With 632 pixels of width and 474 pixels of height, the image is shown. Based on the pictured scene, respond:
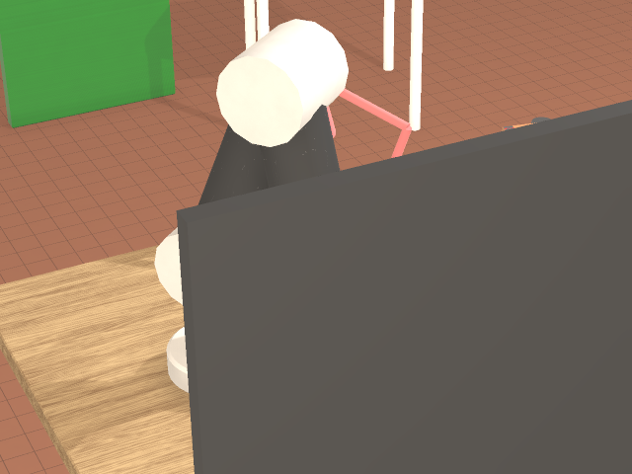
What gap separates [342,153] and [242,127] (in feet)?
7.097

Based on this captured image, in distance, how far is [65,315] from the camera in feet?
6.233

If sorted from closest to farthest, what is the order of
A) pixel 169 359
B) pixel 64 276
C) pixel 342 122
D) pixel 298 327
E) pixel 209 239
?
pixel 209 239 < pixel 298 327 < pixel 169 359 < pixel 64 276 < pixel 342 122

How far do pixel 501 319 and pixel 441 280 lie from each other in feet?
0.258

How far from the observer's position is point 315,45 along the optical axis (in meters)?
1.542

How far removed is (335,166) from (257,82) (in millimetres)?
123

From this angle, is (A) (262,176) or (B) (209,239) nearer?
(B) (209,239)

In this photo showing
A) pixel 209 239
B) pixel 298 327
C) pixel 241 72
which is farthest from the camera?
pixel 241 72

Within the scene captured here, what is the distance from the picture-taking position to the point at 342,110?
12.853ft

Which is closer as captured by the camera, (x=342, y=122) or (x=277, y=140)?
(x=277, y=140)

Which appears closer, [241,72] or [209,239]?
[209,239]

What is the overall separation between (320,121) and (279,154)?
2.13 inches

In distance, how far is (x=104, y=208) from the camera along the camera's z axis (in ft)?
11.392

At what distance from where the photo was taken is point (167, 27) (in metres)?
3.912

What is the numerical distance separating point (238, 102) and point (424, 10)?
10.048 feet

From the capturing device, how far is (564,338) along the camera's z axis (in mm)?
1259

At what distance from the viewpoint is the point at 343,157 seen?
368.2 cm

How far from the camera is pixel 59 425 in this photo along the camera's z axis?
1702mm

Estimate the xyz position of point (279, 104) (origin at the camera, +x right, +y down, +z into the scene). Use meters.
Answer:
(-0.036, -0.134, 1.509)

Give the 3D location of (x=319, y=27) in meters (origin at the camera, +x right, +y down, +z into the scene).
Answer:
(0.004, -0.221, 1.571)

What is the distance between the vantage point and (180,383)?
175.0 cm

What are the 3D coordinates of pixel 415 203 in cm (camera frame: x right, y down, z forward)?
(7.4, -2.5, 111.9)

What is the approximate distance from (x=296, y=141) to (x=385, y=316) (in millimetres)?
413
